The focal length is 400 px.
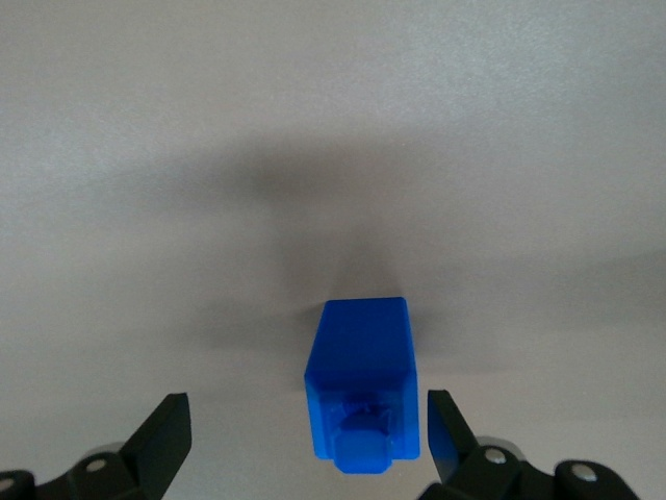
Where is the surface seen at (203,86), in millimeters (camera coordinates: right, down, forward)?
(-69, -84, 204)

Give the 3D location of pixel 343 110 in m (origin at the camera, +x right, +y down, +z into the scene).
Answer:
(0.003, -0.070, 0.200)

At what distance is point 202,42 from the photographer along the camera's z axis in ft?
0.648

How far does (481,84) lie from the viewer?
190 mm

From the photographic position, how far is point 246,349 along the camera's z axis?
0.246 meters

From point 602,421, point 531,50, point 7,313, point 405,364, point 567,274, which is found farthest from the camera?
point 7,313

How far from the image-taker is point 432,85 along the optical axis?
193mm

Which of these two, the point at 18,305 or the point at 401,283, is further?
the point at 18,305

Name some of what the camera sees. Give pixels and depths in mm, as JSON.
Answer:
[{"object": "blue block", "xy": [363, 392], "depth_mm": 154}, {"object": "tabletop", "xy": [333, 125], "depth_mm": 203}]

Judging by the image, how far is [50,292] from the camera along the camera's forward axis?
0.816 ft

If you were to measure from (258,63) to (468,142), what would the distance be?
11.1 cm

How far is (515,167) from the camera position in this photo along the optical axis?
0.200 metres

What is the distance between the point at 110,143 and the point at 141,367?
5.53 inches

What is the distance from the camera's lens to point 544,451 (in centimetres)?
24.6

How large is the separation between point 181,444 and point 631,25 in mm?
250

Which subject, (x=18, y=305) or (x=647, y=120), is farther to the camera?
(x=18, y=305)

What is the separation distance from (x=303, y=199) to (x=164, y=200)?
7.9 centimetres

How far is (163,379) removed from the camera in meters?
0.259
